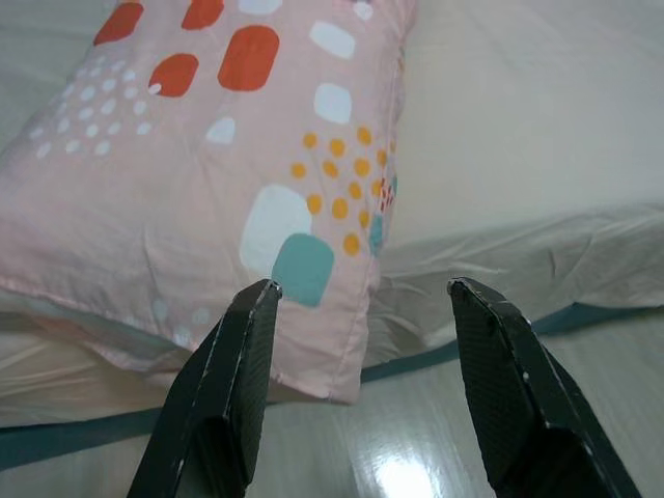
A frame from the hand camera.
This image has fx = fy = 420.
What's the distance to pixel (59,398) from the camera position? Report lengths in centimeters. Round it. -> ~44 cm
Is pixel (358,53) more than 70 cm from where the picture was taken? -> no
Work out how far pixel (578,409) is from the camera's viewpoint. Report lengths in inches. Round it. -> ~3 in
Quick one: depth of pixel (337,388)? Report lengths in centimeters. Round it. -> ~29 cm
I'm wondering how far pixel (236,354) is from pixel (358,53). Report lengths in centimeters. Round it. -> ~33 cm
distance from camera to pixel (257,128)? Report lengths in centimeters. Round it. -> ~32 cm
